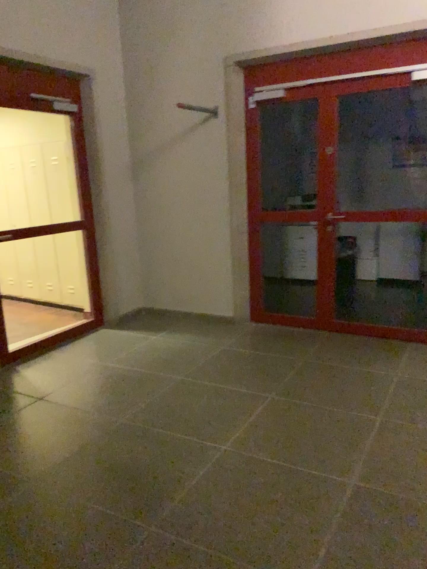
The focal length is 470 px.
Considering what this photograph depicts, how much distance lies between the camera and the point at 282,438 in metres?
2.65

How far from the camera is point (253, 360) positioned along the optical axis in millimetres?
3773

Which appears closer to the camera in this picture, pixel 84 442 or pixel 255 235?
pixel 84 442

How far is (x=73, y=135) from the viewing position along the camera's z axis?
455 cm

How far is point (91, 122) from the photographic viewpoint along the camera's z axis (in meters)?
4.62

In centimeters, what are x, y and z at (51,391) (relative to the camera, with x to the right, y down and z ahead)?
(-115, 81, 338)

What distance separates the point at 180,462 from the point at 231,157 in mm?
2904

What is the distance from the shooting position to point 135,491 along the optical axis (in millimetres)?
2256

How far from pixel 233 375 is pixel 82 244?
2228 millimetres

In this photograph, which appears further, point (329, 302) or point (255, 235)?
point (255, 235)

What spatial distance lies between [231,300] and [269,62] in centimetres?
223

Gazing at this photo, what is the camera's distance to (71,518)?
209 cm

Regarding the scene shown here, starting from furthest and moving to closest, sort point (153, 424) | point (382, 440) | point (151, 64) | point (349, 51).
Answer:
point (151, 64) > point (349, 51) > point (153, 424) > point (382, 440)

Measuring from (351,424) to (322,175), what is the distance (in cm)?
224

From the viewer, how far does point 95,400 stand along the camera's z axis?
3213 millimetres

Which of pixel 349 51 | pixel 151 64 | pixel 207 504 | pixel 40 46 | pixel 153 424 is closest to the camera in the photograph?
pixel 207 504

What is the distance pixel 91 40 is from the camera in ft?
15.1

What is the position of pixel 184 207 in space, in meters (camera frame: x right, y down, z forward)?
(-0.28, -0.73, 4.82)

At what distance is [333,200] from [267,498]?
2.87 metres

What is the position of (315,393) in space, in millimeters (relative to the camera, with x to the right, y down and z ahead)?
(687, 767, 3160)

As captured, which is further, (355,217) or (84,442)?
(355,217)

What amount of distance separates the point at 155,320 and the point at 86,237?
1.09m

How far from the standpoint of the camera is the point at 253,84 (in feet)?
14.0
